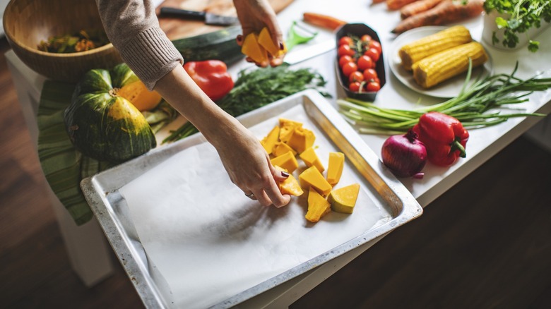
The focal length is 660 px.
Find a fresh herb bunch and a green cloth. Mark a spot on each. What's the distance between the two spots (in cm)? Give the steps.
Fresh herb bunch: pixel (455, 107), depth ≈ 97.7 cm
Green cloth: pixel (63, 152), depth ≈ 94.4 cm
Gap in the image plane ≈ 57.6 cm
Depth gap = 97.7 - 94.4 = 3.3 cm
Straight-line distance = √(gap in the image plane² + depth gap²) = √(57.6² + 3.3²) = 57.7 cm
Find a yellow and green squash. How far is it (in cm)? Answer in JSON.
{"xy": [107, 117], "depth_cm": 88.3}
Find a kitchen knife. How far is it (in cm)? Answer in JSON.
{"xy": [199, 16], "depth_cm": 114.2}
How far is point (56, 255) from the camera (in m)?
1.279
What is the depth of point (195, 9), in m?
1.175
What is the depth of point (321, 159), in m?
0.932
